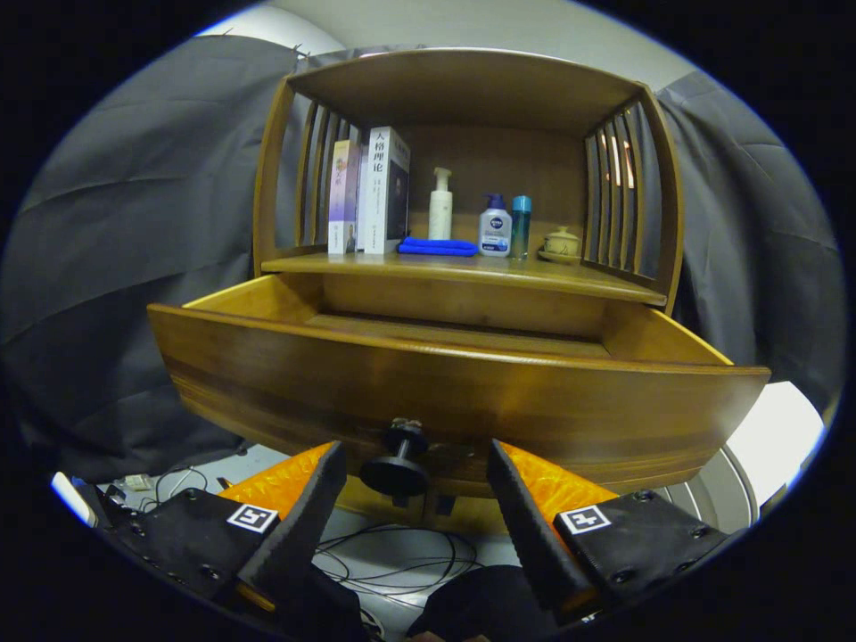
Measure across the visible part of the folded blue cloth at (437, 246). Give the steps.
True size: about 13.5 cm
Edges: (399, 245), (477, 249)
Apparent size = sqrt((477 - 399)^2 + (249 - 245)^2) = 78 px
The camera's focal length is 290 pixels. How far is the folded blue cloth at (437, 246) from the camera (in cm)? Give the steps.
Distance from the camera = focal length * true size / apparent size = 290 * 13.5 / 78 = 50.2 cm
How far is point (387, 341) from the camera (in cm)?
13.4
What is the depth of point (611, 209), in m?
0.40
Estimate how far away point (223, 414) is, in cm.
19.7
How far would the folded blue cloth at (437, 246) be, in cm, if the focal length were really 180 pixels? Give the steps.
Distance from the camera = focal length * true size / apparent size = 180 * 13.5 / 78 = 31.2 cm
